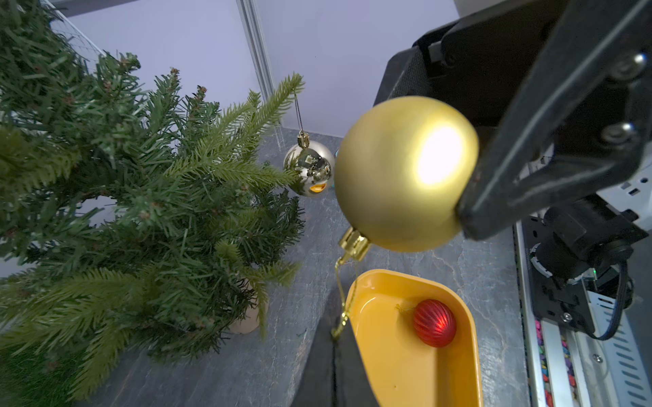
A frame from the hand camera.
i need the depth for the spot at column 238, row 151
211 millimetres
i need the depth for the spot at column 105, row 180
171 millimetres
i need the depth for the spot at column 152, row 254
200 millimetres
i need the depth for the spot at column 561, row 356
319 millimetres
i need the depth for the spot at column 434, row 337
310 millimetres
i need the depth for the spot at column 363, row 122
83 millimetres
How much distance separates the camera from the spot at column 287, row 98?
197 millimetres
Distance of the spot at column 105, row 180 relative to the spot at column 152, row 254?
66 millimetres
